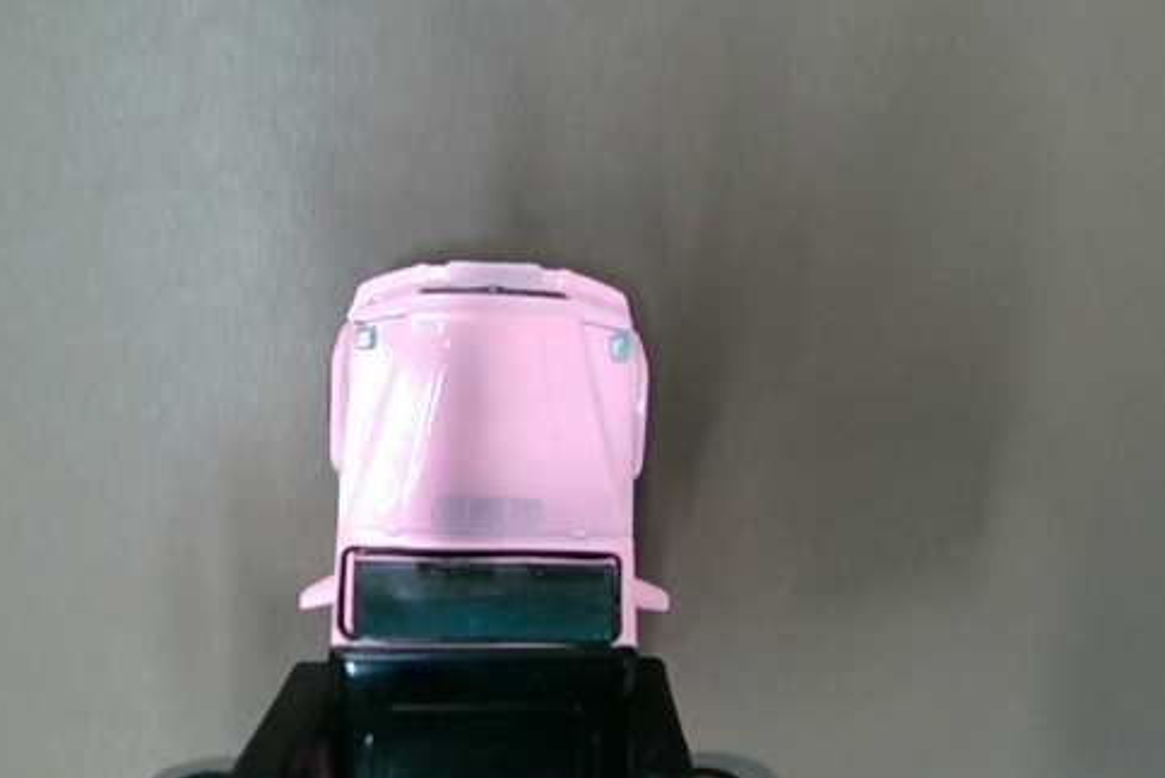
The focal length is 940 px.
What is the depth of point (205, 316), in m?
0.166
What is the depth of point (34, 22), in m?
0.157
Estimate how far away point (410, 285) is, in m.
0.146
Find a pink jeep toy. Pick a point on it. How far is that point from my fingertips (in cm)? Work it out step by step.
Where the fingertips would meet: at (476, 708), depth ≈ 16.4 cm
Pink jeep toy: at (487, 381), depth ≈ 13.8 cm
Forward = object depth - fingertip depth = 13.8 - 16.4 = -2.6 cm
Right of the fingertips ≈ 0.3 cm
Down from the fingertips ≈ -5.8 cm
Distance = √(forward² + right² + down²) = √((-2.6)² + 0.3² + (-5.8)²) = 6.4 cm
